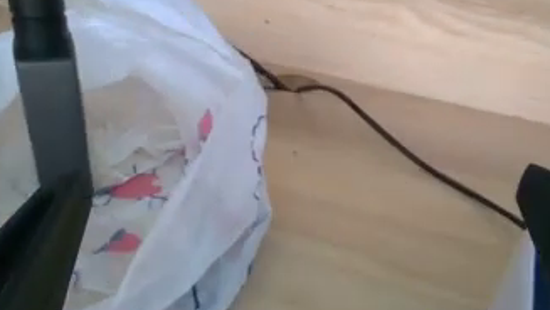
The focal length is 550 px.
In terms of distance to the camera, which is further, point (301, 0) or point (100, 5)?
point (301, 0)

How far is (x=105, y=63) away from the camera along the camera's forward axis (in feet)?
1.531

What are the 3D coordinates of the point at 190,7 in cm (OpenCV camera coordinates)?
(-6.0, -10.5, 40.4)

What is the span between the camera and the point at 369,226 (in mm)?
399

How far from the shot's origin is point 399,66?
577 millimetres

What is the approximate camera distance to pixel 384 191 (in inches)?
17.19

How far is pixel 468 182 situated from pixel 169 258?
0.890ft

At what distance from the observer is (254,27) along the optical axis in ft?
2.027

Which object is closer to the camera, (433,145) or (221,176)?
(221,176)

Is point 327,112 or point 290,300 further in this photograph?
point 327,112

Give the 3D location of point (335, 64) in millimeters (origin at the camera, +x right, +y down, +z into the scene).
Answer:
(65, -95, 601)

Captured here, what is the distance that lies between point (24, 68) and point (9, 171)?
0.345ft

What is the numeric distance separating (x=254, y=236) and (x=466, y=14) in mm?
333

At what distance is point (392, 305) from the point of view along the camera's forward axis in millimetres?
336

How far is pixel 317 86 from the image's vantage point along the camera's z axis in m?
0.575

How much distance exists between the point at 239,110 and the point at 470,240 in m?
0.191

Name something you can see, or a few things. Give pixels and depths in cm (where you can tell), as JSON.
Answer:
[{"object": "bottle", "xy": [49, 73], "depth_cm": 33.0}, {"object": "bag", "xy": [153, 192]}]

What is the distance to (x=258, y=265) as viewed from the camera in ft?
1.140
